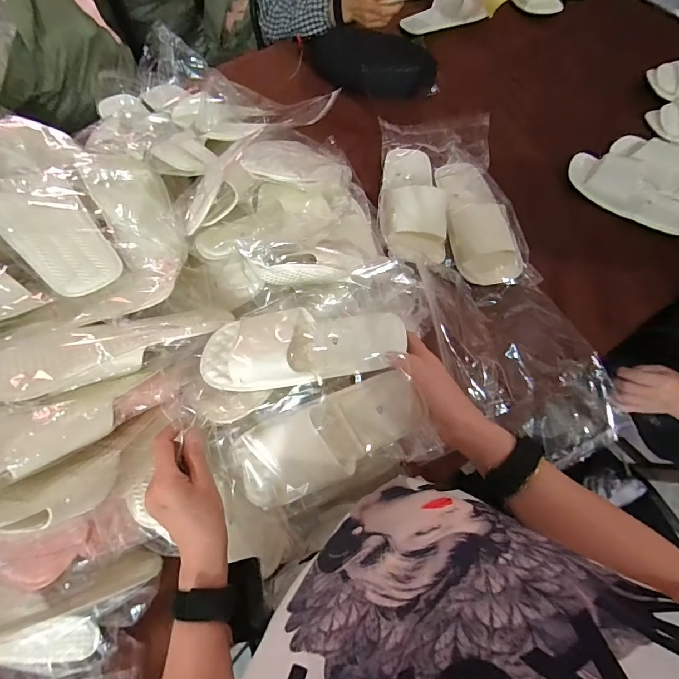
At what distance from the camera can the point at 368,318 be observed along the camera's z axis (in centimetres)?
42.4

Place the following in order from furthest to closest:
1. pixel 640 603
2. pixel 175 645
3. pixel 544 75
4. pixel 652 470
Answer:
pixel 652 470 → pixel 544 75 → pixel 175 645 → pixel 640 603

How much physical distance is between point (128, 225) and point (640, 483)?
1123 millimetres

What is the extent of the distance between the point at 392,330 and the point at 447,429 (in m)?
0.121

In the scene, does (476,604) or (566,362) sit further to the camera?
(566,362)

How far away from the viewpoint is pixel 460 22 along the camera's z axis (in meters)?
0.909

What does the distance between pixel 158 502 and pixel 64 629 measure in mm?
266

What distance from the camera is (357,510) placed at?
365mm

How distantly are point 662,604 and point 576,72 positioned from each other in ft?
3.484

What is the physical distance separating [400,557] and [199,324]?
1.121ft

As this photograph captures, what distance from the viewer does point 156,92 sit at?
2.548 feet

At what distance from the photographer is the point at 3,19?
3.834ft

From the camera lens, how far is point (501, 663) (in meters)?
0.192

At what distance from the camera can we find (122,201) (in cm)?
55.3

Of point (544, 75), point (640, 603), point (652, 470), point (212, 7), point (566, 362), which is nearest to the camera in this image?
point (640, 603)

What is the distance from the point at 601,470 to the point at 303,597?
0.818 meters

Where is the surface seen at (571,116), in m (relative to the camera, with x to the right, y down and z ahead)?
(0.506, -0.492, 0.846)

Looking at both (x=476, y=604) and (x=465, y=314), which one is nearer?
(x=476, y=604)

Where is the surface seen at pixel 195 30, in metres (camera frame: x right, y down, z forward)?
(-0.795, -1.689, 1.976)

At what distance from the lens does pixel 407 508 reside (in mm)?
342

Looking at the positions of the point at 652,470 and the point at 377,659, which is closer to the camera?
the point at 377,659

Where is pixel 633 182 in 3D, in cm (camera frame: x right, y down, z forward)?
(56.3, -30.4, 75.2)

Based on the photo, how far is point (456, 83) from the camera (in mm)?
961
